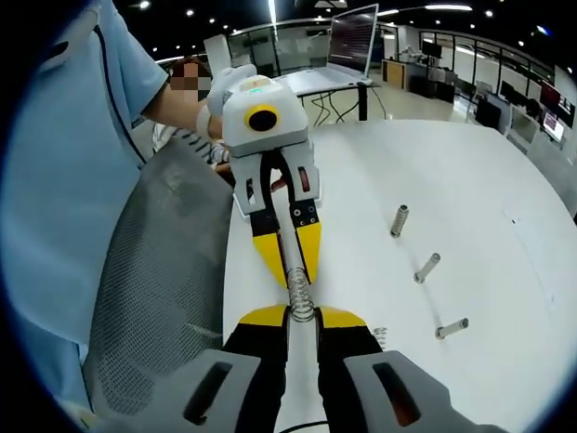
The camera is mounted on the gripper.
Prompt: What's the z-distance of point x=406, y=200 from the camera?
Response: 30.5 cm

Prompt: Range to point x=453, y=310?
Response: 16.6 cm

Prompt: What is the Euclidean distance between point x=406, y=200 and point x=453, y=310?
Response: 20.7 cm

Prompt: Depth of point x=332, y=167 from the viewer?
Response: 40.1 cm

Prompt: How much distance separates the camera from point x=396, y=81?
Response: 340.2 cm

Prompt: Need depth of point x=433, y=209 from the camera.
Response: 28.0 cm

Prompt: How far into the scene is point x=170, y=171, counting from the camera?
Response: 28.6 cm

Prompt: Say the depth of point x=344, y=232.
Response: 28.7 cm

